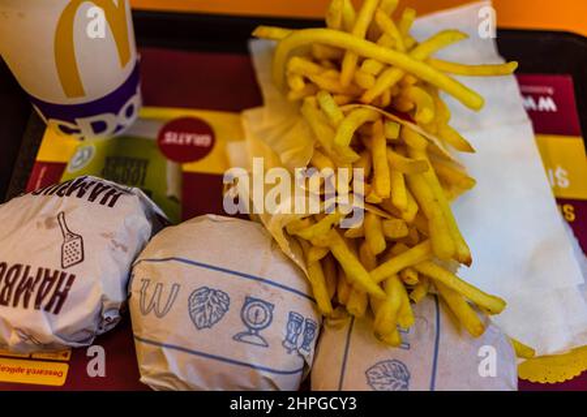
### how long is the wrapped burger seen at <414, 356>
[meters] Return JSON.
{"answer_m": 0.100}

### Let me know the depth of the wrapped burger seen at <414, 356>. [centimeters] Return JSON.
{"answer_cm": 48.6}

